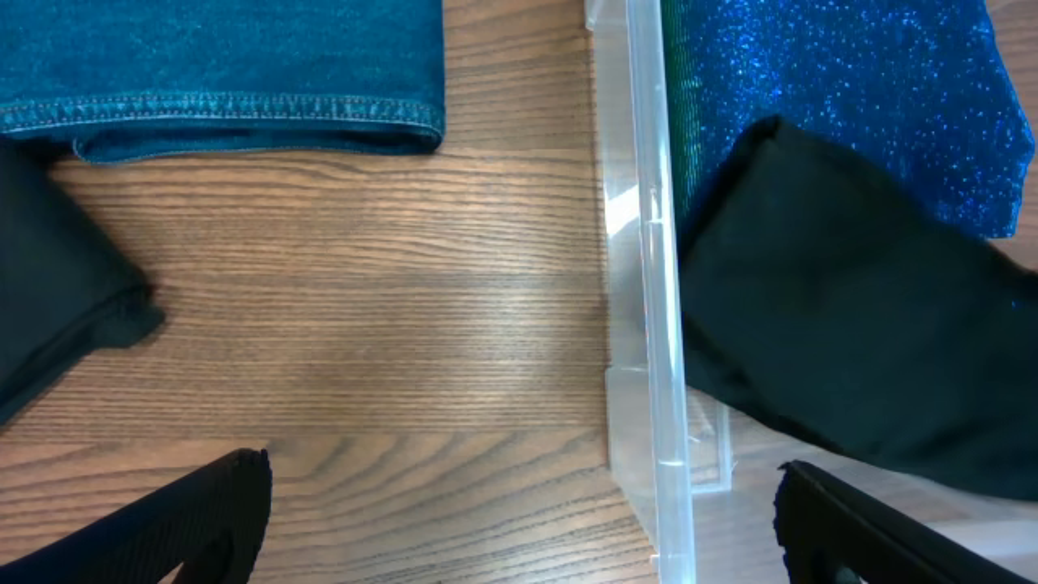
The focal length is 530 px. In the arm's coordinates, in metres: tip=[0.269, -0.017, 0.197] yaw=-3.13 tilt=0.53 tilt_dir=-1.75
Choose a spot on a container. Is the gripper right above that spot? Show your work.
Container: at (707, 464)
Spot straight below the gripper: (479, 377)
Offset right in the picture ≈ 0.136 m
Offset up in the picture ≈ -0.053 m
Picture right, in the arm's axes = (cos(yaw), sin(yaw)) = (cos(-3.13), sin(-3.13)) = (-1.000, -0.012)
Picture up, in the arm's axes = (-sin(yaw), cos(yaw)) = (0.012, -1.000)
Move = offset right × picture right + offset up × picture up = 0.136 × (-1.000, -0.012) + (-0.053) × (0.012, -1.000) = (-0.137, 0.051) m
Goal = tip + move = (0.269, -0.017) + (-0.137, 0.051) = (0.132, 0.034) m
Length of the move = √((-0.137)² + 0.051²) = 0.146 m
Lined up (within 0.02 m)? 0.146 ≥ 0.02, so no
